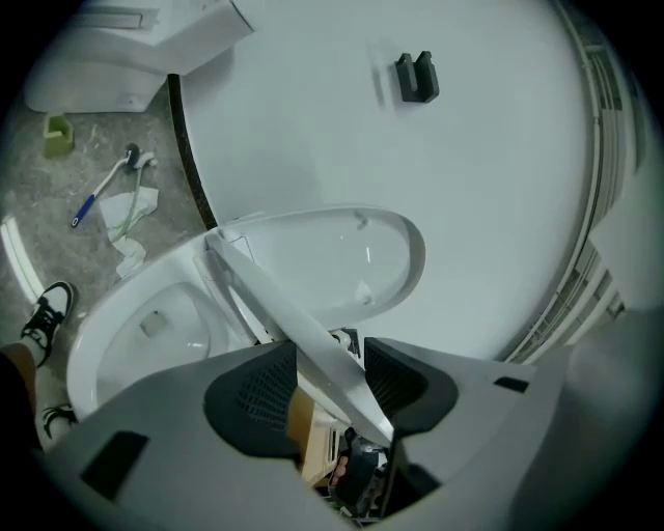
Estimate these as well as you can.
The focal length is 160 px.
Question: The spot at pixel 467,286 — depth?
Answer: 73.2 cm

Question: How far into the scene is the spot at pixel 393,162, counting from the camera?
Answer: 48.4 cm

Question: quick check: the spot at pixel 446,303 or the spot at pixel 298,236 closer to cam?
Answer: The spot at pixel 298,236

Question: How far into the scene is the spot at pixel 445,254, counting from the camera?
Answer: 65.0 cm

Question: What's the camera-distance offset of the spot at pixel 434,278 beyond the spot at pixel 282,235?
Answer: 33.8 cm

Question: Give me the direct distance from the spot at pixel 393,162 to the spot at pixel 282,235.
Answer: 46.9 cm

